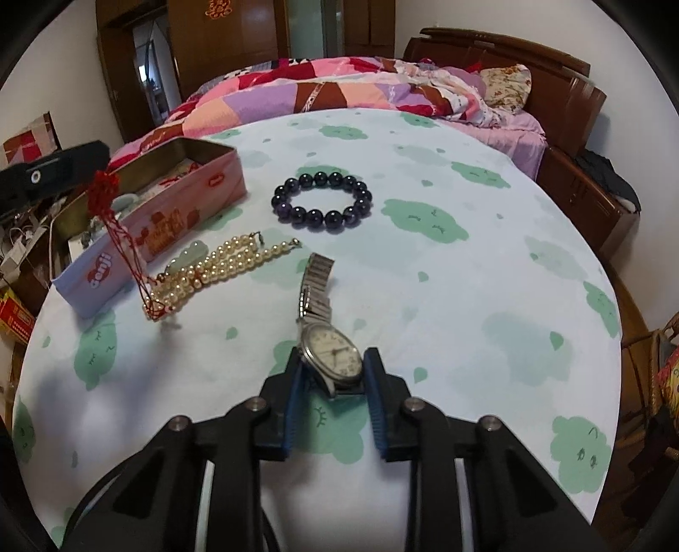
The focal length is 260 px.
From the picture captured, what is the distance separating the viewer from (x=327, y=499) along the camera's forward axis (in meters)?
0.082

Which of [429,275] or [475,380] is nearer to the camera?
[475,380]

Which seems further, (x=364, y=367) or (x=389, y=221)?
(x=389, y=221)

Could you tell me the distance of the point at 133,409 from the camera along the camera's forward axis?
0.106 meters

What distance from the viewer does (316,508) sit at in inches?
3.13

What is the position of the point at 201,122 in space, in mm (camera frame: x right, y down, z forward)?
(-425, -549, 645)

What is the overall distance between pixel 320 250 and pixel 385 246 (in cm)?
4.4

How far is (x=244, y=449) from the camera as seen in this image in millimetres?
57

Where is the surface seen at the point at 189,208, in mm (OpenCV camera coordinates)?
(-118, -68, 186)

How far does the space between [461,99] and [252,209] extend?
1.110m

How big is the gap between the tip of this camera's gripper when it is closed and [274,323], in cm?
3.9

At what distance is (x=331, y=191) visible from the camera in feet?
0.725

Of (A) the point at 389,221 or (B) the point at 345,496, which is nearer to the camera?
(B) the point at 345,496

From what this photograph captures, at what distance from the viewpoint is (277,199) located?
0.200 meters

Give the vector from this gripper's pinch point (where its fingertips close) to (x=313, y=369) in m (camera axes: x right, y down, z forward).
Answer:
(-0.009, -0.003, -0.023)

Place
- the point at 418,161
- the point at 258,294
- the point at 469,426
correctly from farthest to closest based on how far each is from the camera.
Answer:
the point at 418,161 > the point at 258,294 > the point at 469,426

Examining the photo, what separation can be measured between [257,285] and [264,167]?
16.8cm

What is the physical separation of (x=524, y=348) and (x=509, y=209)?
0.145 meters

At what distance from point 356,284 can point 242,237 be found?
0.292 feet

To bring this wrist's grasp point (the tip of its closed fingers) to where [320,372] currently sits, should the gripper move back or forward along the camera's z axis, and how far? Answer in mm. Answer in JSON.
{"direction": "back", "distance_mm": 24}

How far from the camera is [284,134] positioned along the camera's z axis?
0.313 meters

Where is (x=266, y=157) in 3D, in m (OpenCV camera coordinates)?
(-0.077, -0.158, 0.274)

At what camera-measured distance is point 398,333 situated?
0.437 ft

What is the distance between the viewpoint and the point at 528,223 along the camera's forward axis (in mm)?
181

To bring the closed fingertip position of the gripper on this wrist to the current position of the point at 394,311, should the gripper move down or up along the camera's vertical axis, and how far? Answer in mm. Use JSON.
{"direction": "up", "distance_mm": 25}

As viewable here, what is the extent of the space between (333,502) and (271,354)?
0.260ft

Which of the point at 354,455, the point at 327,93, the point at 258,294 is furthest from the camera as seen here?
the point at 327,93
